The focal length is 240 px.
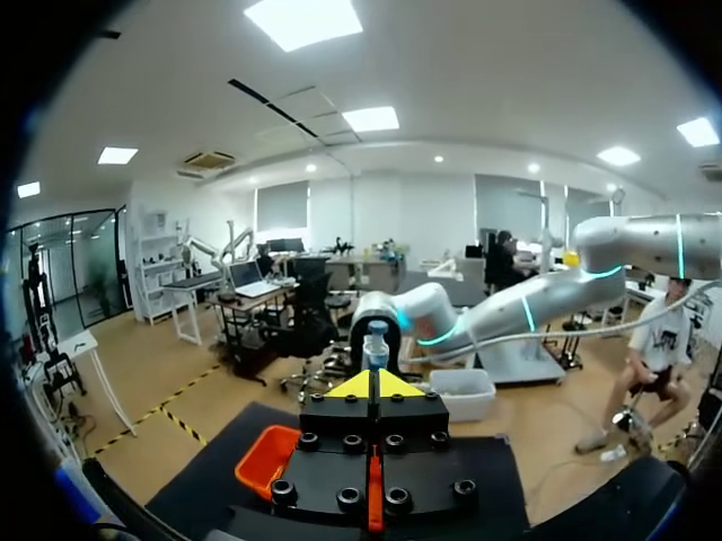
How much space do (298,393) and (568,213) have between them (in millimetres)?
6022

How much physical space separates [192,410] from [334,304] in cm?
170.9

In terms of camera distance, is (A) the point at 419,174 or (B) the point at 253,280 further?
(A) the point at 419,174

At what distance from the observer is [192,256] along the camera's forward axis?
2166mm

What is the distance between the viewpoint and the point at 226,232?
4.855 meters

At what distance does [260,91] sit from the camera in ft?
4.904

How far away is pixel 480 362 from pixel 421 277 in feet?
3.264

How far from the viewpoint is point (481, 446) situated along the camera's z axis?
15.98 inches

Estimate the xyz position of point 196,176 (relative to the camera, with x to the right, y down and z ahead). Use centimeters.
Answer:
(-320.7, -193.2, 319.4)

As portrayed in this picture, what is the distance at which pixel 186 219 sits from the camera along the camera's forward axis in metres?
3.626

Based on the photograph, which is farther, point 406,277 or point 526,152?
point 526,152

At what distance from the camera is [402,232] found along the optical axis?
4.831 m

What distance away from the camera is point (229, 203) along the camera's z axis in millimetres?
4885

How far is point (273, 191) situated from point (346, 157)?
8.523 ft

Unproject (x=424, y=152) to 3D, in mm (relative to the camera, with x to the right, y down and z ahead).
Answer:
(835, -2056, 3355)

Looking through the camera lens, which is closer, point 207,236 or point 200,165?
point 200,165

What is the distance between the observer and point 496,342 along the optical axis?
0.399 meters

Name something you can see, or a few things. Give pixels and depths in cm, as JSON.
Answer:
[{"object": "orange bin", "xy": [264, 460], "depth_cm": 33.4}]
